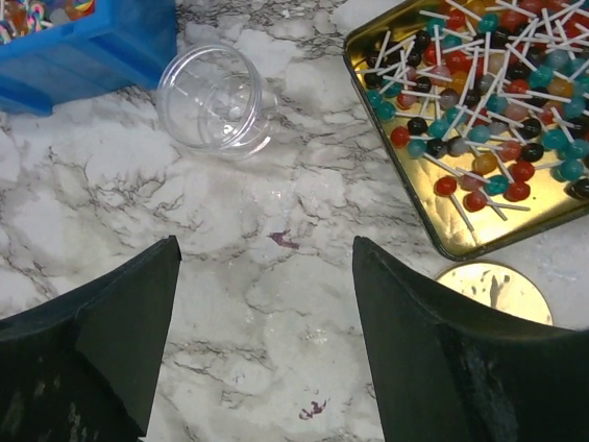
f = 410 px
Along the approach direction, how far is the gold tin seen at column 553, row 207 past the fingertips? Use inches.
3.5 inches in the pointing direction.
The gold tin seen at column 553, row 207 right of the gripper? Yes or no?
yes
